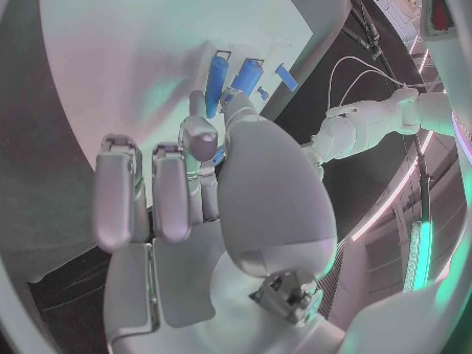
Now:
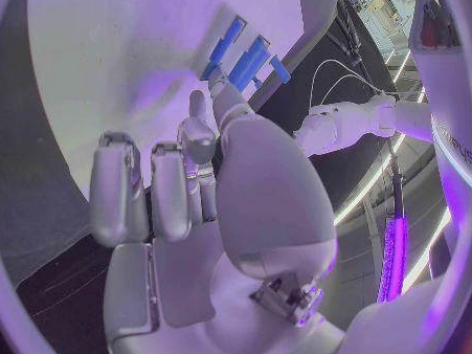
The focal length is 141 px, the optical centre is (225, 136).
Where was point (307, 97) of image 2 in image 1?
[325, 100]
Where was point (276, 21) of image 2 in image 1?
[273, 34]
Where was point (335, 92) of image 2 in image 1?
[354, 91]
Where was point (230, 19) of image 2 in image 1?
[214, 51]
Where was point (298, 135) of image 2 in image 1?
[316, 139]
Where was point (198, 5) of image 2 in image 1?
[182, 47]
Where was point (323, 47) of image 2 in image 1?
[340, 44]
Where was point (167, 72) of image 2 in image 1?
[168, 104]
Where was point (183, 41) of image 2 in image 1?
[176, 77]
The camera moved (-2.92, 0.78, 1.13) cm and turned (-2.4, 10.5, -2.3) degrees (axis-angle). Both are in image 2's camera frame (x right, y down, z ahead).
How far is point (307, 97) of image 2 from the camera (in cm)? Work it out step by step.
Same point in image 1: (325, 100)
Lens distortion: too large to triangulate
Depth by eye ≈ 66.9 cm
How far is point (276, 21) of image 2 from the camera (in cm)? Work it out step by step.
Same point in image 1: (273, 34)
Lens distortion: too large to triangulate
Depth by eye ≈ 15.1 cm
